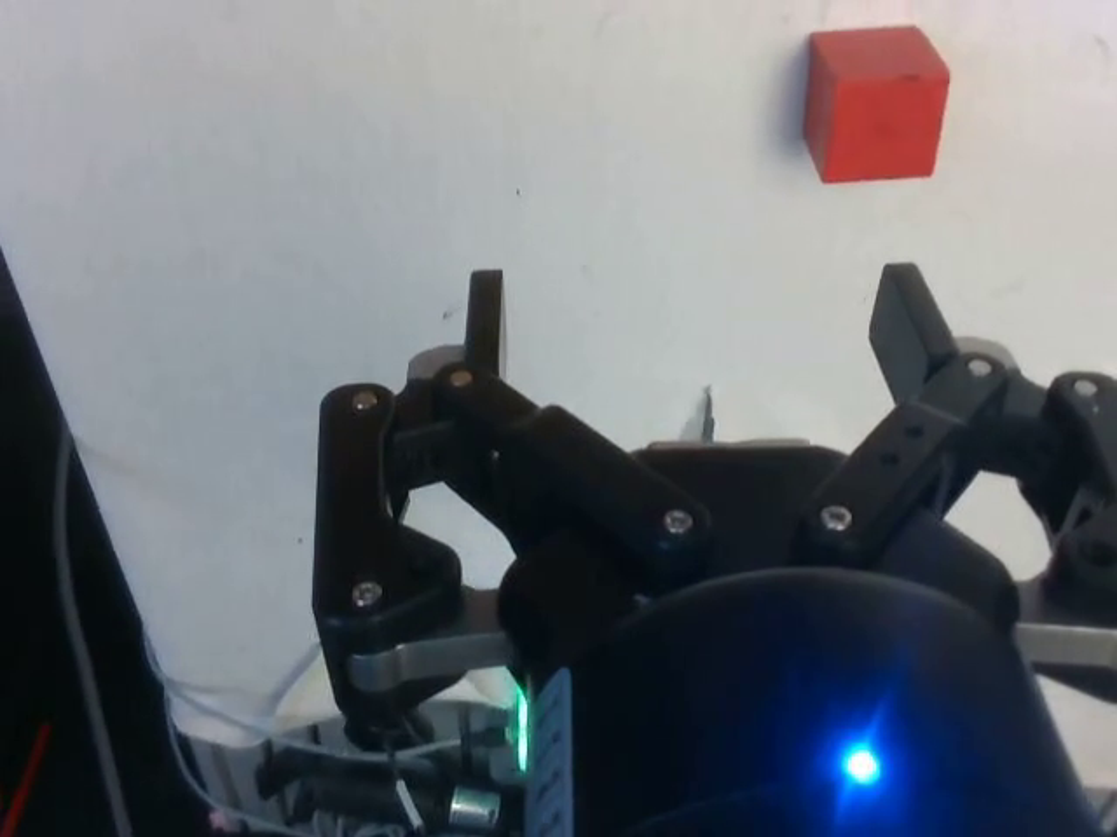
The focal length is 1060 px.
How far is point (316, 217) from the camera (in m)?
0.540
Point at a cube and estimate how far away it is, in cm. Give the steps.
Location: (877, 105)
Opposite edges: (805, 104), (946, 104)
Span in pixels = 946 − 805 = 141 px
True span ≈ 6.3 cm
Depth = focal length × true span / span in pixels = 1060 × 6.3 / 141 = 47.4 cm
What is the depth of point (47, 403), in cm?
64.6
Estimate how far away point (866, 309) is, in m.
0.577
